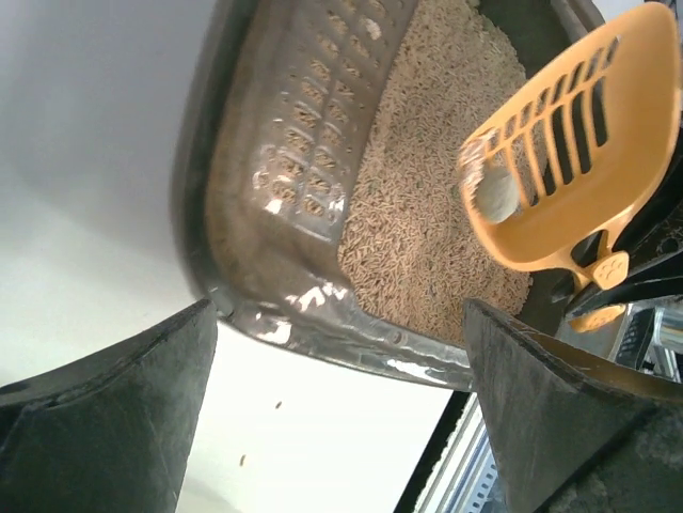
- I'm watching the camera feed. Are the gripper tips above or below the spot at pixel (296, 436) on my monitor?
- In the camera image, the gripper tips are above the spot at pixel (296, 436).
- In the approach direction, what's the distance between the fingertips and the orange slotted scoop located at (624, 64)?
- That'd be 9.0 cm.
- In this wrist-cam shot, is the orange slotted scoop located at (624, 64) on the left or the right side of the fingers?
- From what I can see, right.
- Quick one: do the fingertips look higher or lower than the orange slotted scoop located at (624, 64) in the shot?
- The fingertips are lower in the shot.
